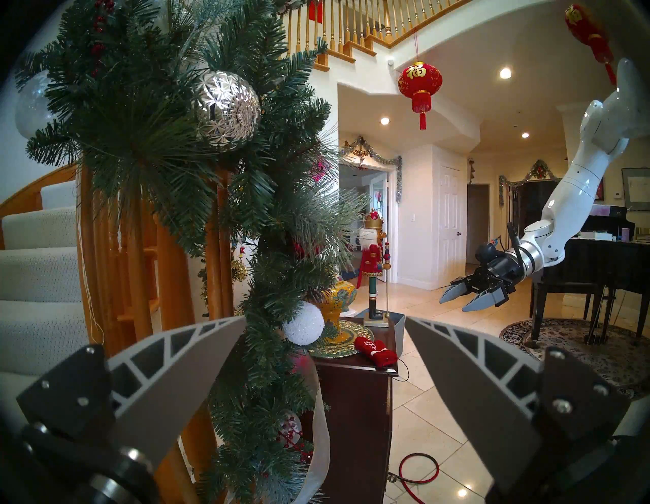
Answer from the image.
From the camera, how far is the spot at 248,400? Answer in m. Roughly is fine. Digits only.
0.3

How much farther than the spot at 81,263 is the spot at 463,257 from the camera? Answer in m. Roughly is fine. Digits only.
3.7

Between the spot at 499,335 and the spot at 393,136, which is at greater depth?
spot at 393,136

